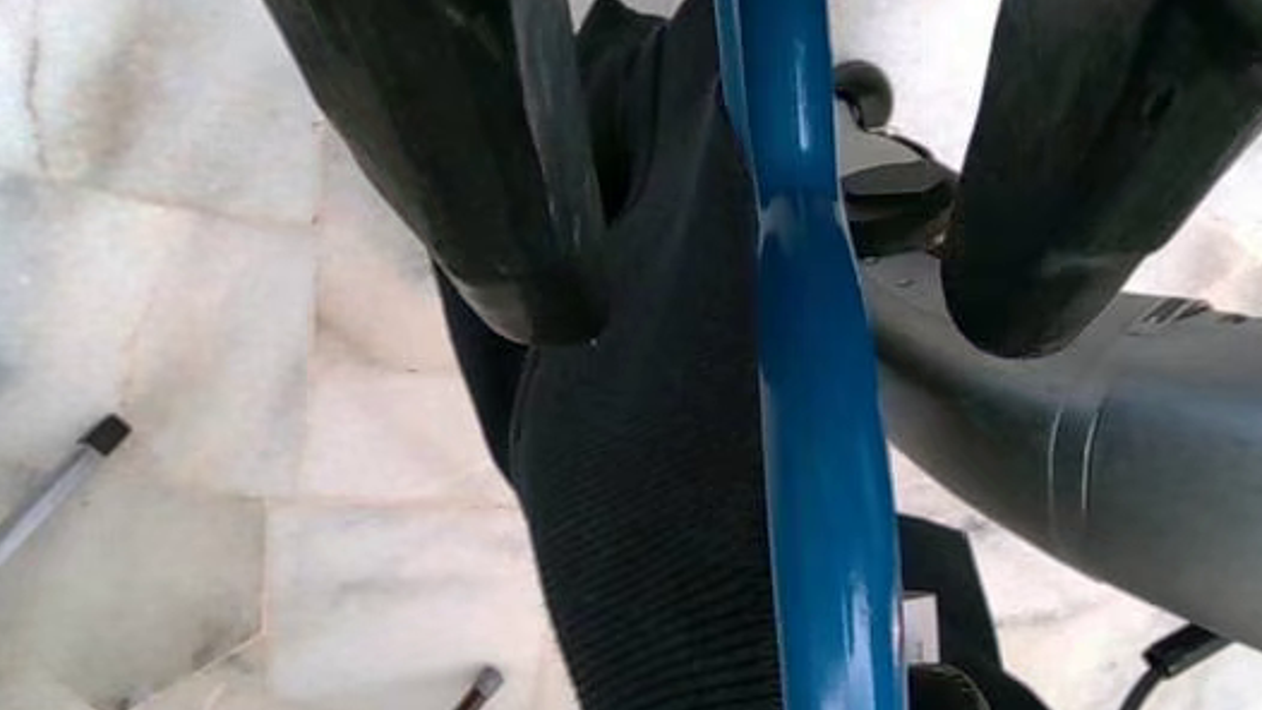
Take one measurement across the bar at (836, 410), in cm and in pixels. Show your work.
True size ≈ 1.1 cm
Opposite edges: (762, 417), (879, 407)
Size in the image = √((879 - 762)² + (417 - 407)²) = 117 px
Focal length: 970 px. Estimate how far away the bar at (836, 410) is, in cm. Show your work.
Distance = focal length × true size / size in the image = 970 × 1.1 / 117 = 9.1 cm
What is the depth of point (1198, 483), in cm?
25.2
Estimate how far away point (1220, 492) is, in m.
0.247
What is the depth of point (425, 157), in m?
0.067
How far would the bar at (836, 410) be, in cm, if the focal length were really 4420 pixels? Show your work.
Distance = focal length × true size / size in the image = 4420 × 1.1 / 117 = 41.6 cm
